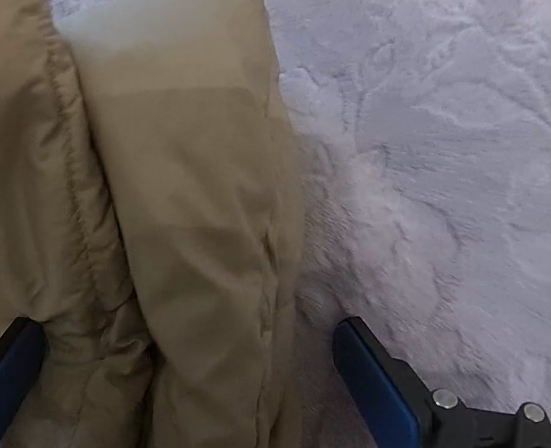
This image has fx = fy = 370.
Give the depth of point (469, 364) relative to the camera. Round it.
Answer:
roughly 4 inches
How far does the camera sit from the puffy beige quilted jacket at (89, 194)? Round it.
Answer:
roughly 3 inches
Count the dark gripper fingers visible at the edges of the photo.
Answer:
two
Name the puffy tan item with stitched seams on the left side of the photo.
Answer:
a puffy jacket
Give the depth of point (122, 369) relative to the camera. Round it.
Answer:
roughly 4 inches
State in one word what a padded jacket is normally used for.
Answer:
warmth
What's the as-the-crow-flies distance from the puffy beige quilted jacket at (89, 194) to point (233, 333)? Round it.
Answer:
roughly 2 inches
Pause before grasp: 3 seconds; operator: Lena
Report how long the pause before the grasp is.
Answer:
3 seconds
